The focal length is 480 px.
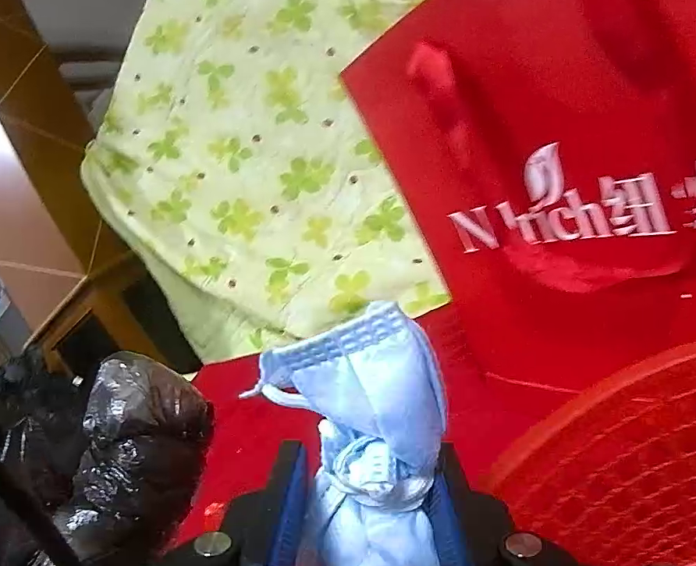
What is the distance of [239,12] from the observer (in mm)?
1021

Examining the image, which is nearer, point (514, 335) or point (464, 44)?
point (464, 44)

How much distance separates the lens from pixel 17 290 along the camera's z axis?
48.49 inches

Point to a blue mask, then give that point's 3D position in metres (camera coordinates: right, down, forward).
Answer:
[381, 502], at (0.007, 0.047, 0.095)

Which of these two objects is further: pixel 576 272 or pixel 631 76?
pixel 576 272

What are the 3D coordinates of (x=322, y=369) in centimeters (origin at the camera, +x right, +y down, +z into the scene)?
(-0.5, 1.7, 9.5)

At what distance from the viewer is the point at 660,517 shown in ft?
0.577

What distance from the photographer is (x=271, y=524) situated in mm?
83

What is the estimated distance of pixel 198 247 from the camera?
114.4 centimetres

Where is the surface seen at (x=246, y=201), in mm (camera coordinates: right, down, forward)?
(-245, -200, 1131)

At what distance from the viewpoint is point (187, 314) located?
1293mm

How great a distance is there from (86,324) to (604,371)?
4.171 feet

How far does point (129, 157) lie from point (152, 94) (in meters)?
0.189

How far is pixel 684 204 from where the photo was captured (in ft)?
0.634

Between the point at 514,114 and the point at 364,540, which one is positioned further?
the point at 514,114

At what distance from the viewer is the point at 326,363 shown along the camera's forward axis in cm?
9.5

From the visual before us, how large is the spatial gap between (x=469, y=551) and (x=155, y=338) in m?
1.303

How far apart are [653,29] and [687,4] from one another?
0.84 inches
